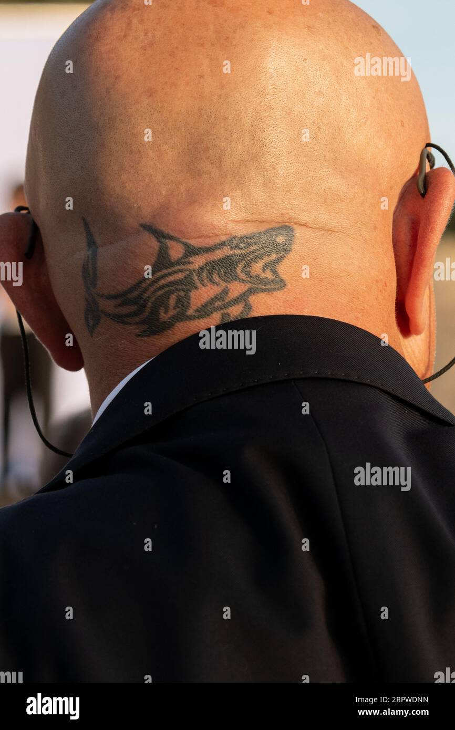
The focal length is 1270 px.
Query: Measure the white shirt collar at pixel (x=117, y=390) to the black earpiece wire at pixel (x=24, y=343), straight line. Tell me briefly.
Result: My estimate is 11.4 cm.
Query: What's the distance from my viewpoint to the black earpiece wire at pixel (x=24, y=343)? Tell me briefly.
Result: It's 57.7 cm away.
Query: The white shirt collar at pixel (x=117, y=390): more than 90 cm from the lens or not? Write 1 for yes and 0 for no.
Result: 0
